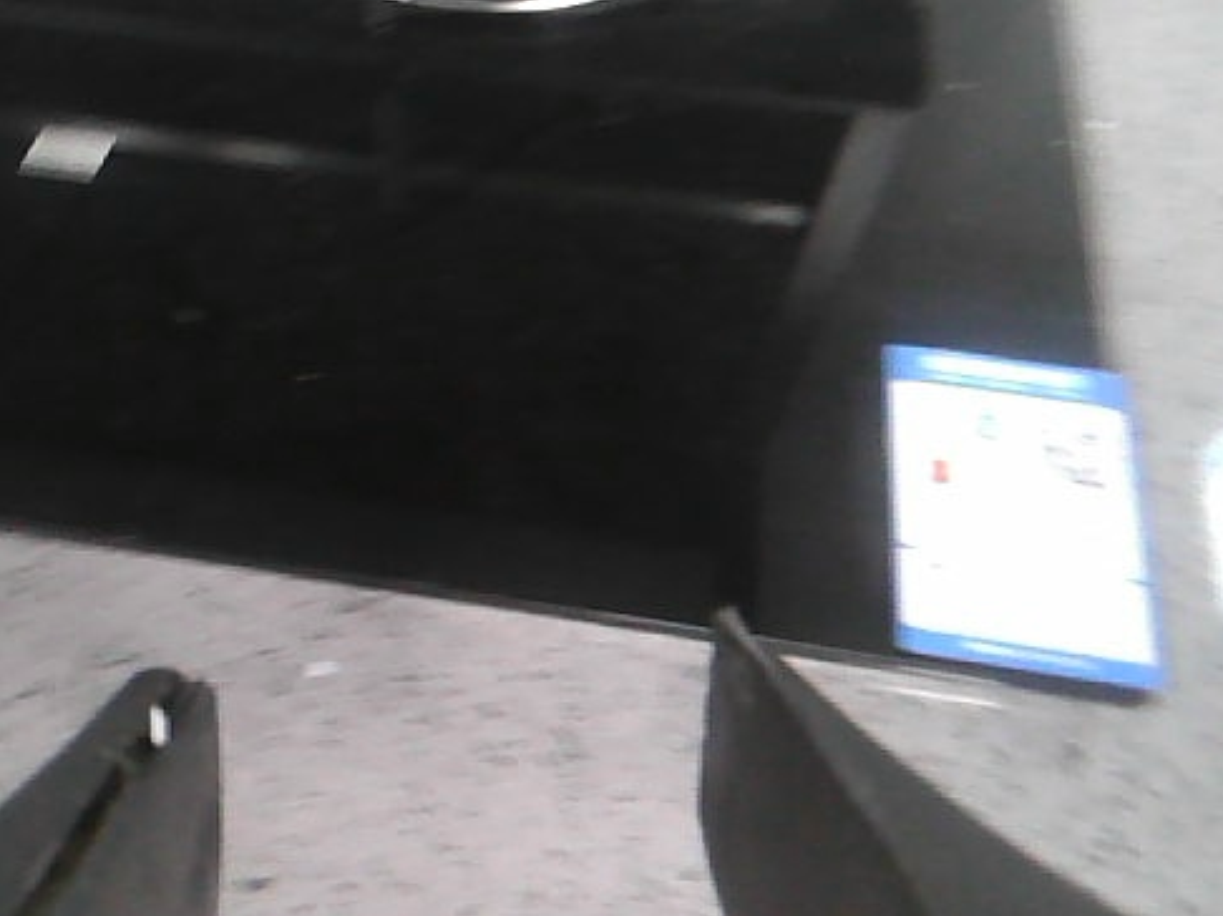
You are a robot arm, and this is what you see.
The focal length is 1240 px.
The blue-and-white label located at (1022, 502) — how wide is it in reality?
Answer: 4.9 cm
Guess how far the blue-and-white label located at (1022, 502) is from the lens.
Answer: 24.4 cm
